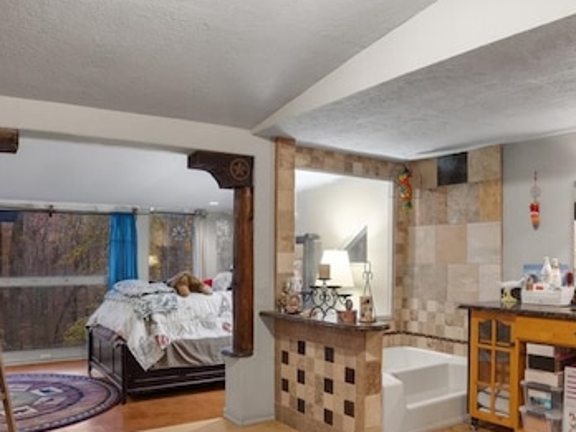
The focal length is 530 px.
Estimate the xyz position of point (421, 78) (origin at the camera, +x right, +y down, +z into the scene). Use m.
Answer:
(0.67, -0.68, 2.69)

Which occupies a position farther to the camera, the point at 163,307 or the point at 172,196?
the point at 172,196

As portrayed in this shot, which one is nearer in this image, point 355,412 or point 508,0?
point 508,0

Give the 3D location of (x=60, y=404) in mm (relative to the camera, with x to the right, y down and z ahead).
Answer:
(-1936, 1618, 4473)

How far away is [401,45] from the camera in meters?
2.66

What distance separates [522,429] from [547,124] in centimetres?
200

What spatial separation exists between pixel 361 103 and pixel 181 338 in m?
2.86

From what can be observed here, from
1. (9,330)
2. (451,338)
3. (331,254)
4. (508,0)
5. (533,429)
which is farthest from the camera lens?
(9,330)

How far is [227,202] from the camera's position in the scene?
24.2ft

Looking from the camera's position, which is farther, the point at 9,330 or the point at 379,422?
the point at 9,330

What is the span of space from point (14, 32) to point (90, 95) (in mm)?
674

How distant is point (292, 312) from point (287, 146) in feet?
4.08

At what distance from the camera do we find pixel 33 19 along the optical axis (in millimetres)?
2464

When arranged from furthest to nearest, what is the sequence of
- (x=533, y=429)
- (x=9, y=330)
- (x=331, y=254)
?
(x=9, y=330), (x=331, y=254), (x=533, y=429)

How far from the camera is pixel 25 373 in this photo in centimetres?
594

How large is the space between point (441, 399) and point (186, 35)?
279 cm

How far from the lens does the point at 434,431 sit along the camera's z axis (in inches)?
135

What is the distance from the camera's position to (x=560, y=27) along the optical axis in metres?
2.07

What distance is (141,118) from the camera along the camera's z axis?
3546mm

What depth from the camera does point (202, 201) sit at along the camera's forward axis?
281 inches

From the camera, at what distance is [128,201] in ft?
23.0

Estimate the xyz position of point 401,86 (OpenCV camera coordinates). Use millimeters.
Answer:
(601, -670, 2816)

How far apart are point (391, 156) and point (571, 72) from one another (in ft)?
7.16
